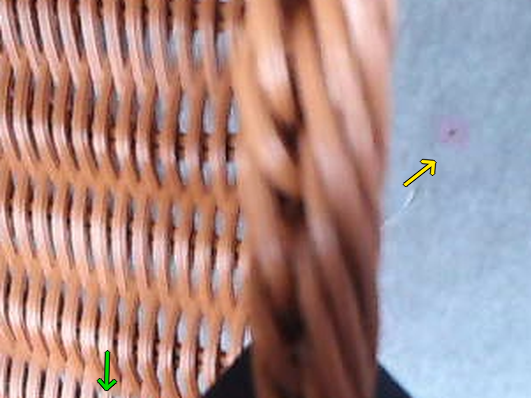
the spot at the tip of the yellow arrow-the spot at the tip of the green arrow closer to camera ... the spot at the tip of the green arrow
